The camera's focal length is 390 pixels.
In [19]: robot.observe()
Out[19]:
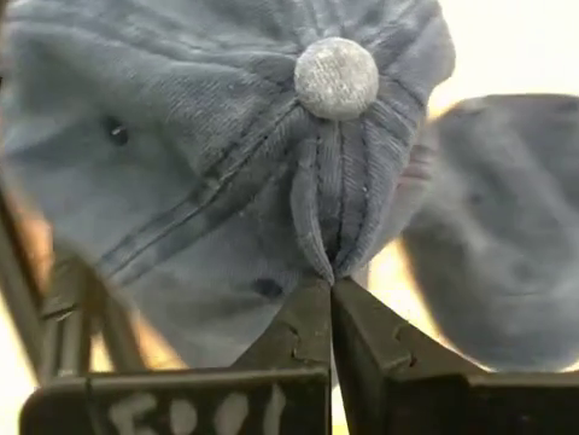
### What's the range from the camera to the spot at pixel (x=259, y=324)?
112 millimeters

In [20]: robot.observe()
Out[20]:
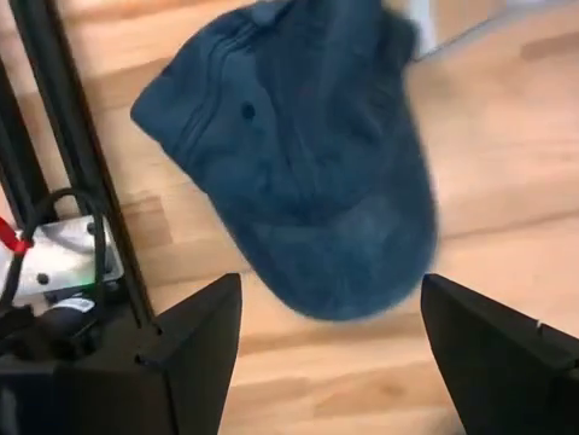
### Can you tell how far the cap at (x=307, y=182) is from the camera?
231 millimeters

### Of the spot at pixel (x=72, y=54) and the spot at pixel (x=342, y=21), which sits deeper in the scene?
the spot at pixel (x=72, y=54)

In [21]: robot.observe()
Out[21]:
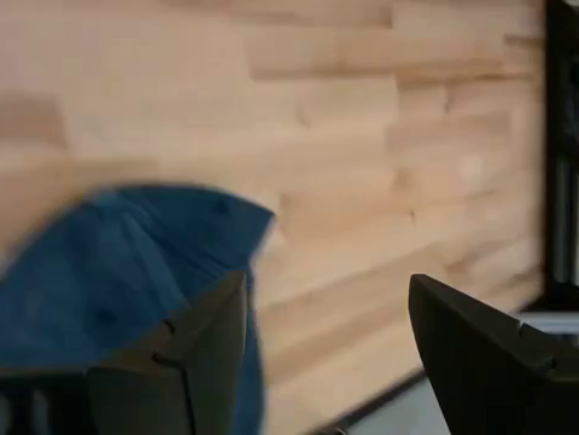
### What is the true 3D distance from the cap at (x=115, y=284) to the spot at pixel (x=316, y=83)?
238 millimeters

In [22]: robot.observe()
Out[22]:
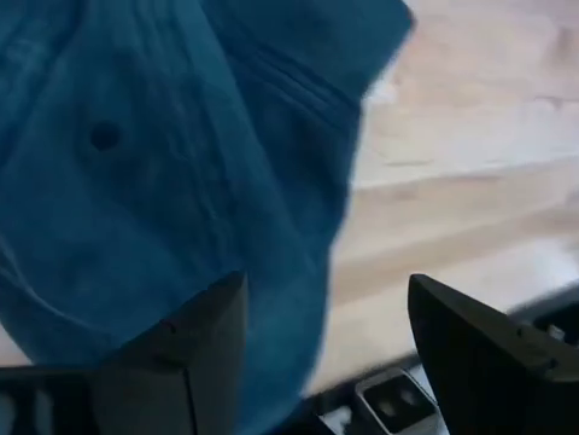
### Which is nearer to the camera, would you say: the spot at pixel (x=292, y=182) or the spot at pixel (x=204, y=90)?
the spot at pixel (x=204, y=90)

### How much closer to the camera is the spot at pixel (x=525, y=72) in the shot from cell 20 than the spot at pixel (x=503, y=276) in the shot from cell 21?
306 millimeters

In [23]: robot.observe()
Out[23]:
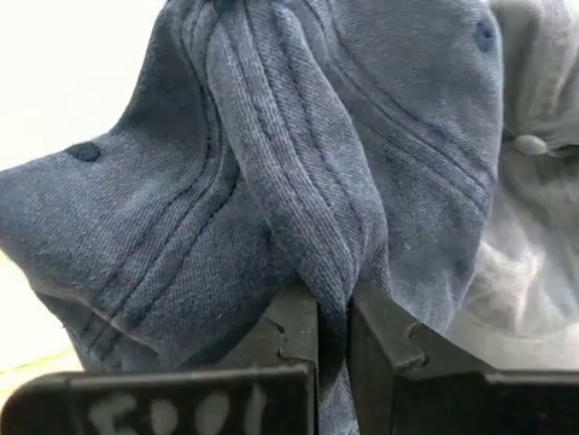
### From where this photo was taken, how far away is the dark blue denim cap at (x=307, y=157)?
98 millimeters

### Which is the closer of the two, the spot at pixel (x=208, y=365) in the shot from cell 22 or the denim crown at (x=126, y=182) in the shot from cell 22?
the spot at pixel (x=208, y=365) in the shot from cell 22

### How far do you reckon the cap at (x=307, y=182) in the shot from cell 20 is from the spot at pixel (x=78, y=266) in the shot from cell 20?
184 millimeters

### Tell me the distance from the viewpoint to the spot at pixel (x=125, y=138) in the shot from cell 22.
161 millimeters

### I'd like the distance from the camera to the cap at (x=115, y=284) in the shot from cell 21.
249 millimeters

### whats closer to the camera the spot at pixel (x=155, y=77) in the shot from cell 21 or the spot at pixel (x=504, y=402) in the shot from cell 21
the spot at pixel (x=504, y=402) in the shot from cell 21

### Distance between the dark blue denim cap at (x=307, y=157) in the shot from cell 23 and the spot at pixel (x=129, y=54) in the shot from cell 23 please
489 millimeters

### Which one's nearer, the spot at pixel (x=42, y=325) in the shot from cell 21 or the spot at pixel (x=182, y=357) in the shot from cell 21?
the spot at pixel (x=182, y=357) in the shot from cell 21

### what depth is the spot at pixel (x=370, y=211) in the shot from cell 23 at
101 millimeters

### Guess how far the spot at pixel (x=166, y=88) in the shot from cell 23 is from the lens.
115 millimeters

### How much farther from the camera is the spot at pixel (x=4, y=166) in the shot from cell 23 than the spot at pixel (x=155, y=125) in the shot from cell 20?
176 millimeters

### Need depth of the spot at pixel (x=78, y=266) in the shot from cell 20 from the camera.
289 millimeters

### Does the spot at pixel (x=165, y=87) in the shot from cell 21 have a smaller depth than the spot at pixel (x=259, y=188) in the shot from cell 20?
no

